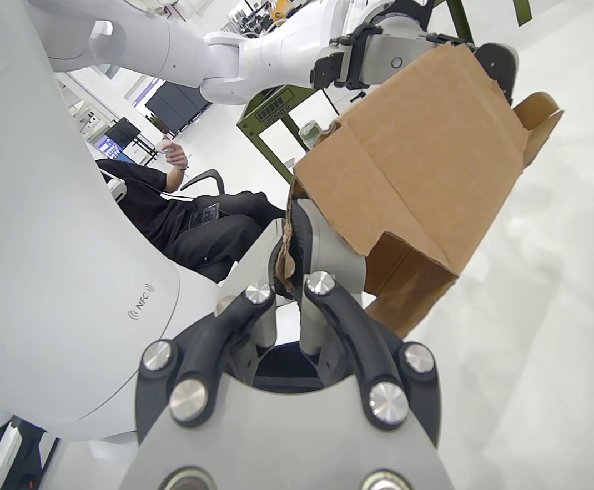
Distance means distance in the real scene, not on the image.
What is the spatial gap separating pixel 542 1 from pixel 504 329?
91.86 inches

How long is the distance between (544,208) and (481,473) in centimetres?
27.4

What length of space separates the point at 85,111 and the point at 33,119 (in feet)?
17.361

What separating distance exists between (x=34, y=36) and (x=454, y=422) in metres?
0.508

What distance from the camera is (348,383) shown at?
0.067 meters

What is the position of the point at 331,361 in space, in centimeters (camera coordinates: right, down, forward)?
(1.0, 3.5, 8.4)

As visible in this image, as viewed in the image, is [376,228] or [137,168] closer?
[376,228]

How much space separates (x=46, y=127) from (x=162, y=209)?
2.882 feet

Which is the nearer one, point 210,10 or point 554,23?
point 554,23

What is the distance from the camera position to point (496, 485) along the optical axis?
0.215m

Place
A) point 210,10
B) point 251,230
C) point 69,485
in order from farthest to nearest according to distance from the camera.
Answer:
point 210,10
point 69,485
point 251,230

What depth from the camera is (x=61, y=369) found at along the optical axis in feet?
0.723

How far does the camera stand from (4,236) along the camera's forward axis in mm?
177

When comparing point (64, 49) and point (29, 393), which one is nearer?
point (29, 393)

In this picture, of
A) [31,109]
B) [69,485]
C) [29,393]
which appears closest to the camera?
[31,109]

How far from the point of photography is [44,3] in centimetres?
23.7

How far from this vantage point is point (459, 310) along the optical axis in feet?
0.991

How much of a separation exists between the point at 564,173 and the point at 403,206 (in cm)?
33.8

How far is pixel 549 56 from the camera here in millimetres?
374

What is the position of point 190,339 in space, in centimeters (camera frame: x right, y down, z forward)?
(-3.1, 2.7, 7.9)

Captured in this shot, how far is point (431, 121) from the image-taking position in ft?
0.366

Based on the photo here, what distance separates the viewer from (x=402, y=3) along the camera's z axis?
22.7cm

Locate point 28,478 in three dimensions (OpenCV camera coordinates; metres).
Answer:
(-1.732, 1.518, 1.622)
